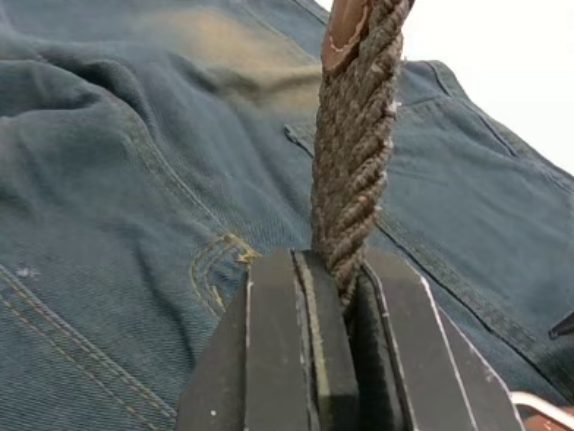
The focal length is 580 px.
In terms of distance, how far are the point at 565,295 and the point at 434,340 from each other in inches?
9.83

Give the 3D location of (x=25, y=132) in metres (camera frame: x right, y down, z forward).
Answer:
(-0.116, -0.036, 0.259)

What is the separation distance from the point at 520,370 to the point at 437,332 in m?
0.19

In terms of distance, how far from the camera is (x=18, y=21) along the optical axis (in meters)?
0.38

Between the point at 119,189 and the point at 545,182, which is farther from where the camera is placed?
the point at 545,182

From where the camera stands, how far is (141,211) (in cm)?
25.4

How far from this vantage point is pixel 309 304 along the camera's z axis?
0.07 metres

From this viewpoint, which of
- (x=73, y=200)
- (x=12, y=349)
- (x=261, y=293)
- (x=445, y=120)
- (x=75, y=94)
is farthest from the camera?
(x=445, y=120)

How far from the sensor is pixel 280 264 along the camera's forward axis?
0.08 metres

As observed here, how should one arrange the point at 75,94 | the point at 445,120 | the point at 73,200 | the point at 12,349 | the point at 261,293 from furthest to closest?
1. the point at 445,120
2. the point at 75,94
3. the point at 73,200
4. the point at 12,349
5. the point at 261,293

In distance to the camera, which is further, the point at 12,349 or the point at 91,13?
the point at 91,13

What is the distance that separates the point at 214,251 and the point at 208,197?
38mm

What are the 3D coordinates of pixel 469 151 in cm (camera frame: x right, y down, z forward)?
(12.0, -4.2, 38.8)

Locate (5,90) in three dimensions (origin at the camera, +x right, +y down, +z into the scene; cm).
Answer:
(-14.2, -6.3, 29.5)

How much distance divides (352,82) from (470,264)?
0.22 metres

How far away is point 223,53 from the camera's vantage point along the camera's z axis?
1.406 ft

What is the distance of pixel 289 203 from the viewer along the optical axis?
0.948 ft

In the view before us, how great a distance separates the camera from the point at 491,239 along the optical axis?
0.31 meters

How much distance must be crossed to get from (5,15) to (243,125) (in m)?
0.19

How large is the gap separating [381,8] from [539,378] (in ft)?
0.65

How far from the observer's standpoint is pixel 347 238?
78mm

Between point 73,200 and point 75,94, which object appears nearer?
point 73,200

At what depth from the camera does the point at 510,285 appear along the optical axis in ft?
0.92
